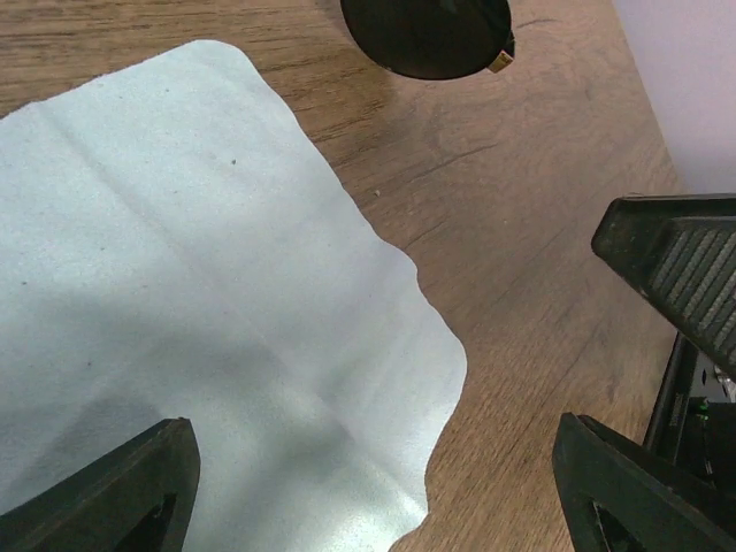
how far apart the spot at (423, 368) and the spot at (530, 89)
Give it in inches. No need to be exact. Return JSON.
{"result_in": 8}
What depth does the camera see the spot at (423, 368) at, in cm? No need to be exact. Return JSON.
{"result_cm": 15}
